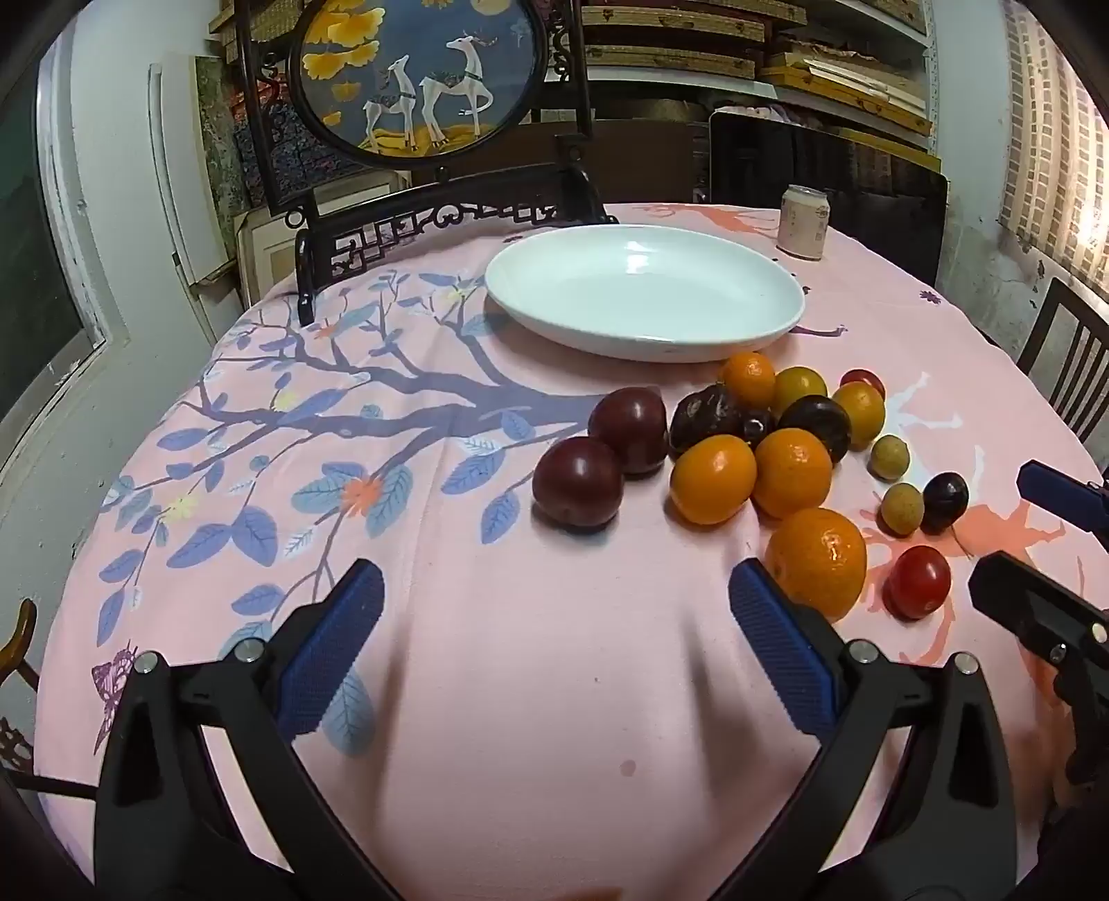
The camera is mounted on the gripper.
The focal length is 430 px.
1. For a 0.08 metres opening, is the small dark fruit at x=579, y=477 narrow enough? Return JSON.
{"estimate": true}
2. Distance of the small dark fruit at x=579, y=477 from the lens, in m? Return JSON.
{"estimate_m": 0.168}
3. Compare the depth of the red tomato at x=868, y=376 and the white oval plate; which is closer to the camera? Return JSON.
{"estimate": "red tomato"}
